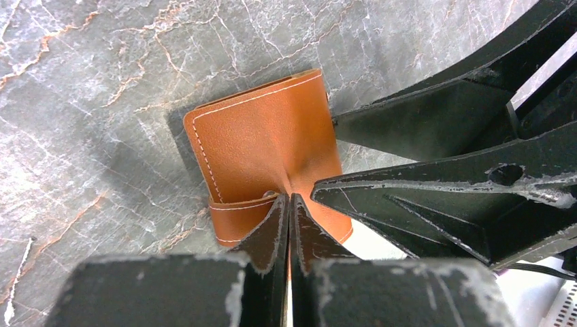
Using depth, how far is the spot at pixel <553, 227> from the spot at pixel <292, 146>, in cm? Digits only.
10.7

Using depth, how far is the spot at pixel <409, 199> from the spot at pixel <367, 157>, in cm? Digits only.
8.2

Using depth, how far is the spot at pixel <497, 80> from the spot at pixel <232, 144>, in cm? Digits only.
12.6

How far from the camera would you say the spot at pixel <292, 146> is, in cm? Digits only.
15.0

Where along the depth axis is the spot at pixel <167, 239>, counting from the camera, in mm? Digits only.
140

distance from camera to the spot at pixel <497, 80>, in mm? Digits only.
136

